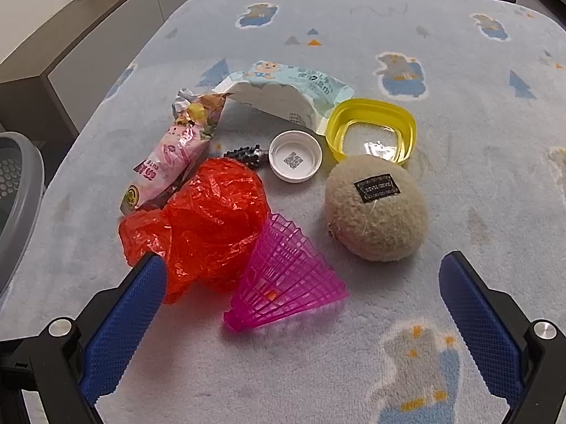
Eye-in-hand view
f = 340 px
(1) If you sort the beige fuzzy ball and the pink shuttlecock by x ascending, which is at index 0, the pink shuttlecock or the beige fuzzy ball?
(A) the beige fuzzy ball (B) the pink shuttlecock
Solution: (B) the pink shuttlecock
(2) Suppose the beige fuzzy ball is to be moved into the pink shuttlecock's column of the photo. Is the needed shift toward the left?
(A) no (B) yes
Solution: (B) yes
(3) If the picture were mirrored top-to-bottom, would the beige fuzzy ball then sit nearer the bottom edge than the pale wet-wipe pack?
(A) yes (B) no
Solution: (B) no
